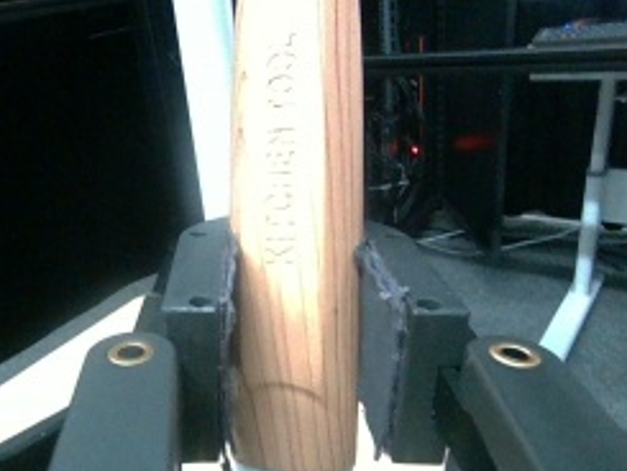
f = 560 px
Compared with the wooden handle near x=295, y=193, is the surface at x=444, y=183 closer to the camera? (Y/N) N
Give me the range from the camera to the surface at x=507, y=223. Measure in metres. It's 2.115 metres away.
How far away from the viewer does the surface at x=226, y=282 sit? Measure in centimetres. I'd estimate 8.0 centimetres.
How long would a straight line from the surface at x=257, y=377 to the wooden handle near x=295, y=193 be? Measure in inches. roughly 1.2 inches
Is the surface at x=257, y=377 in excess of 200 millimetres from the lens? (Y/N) N
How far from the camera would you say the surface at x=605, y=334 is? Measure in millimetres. I'd say 1547 millimetres.
